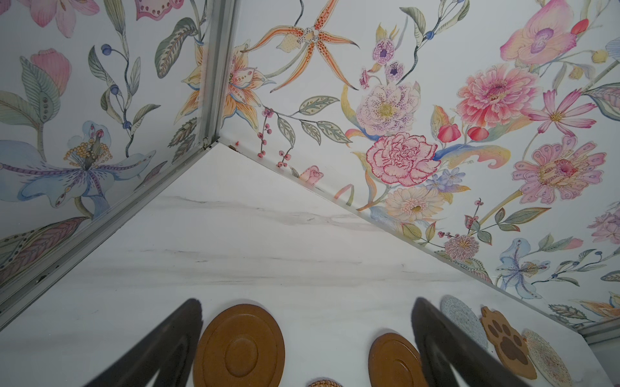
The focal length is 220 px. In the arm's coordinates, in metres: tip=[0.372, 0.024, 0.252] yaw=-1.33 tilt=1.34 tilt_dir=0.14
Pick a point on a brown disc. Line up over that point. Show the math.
Brown disc: pixel (240, 353)
Spot straight below the gripper: below the picture
Offset right in the picture ≈ 0.012 m
Offset up in the picture ≈ 0.040 m
Picture right, in the arm's axes = (cos(yaw), sin(yaw)) = (cos(-1.33), sin(-1.33)) = (0.238, -0.971)
Picture up, in the arm's axes = (-sin(yaw), cos(yaw)) = (0.971, 0.238)
Move = offset right · picture right + offset up · picture up = 0.012 · (0.238, -0.971) + 0.040 · (0.971, 0.238) = (0.042, -0.002) m
Goal = tip + move = (0.372, 0.024) + (0.042, -0.002) = (0.414, 0.022) m
Distance to move = √(0.042² + (-0.002)²) = 0.042 m
Lined up before moving (within 0.02 m)? 0.042 ≥ 0.02, so no
